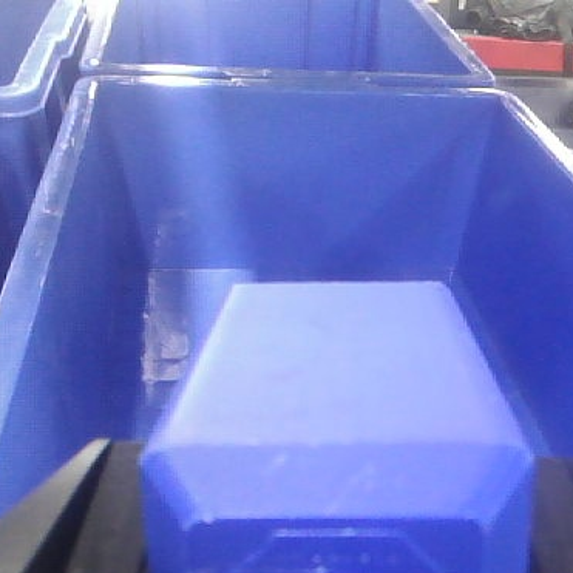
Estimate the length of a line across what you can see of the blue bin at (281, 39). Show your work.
Real size ≈ 34.4 cm
Opposite edges: (91, 34), (463, 44)
Size in pixels = √((463 − 91)² + (44 − 34)²) = 372 px
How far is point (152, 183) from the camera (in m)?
0.640
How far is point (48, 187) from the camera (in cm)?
44.1
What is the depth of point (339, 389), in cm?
9.0
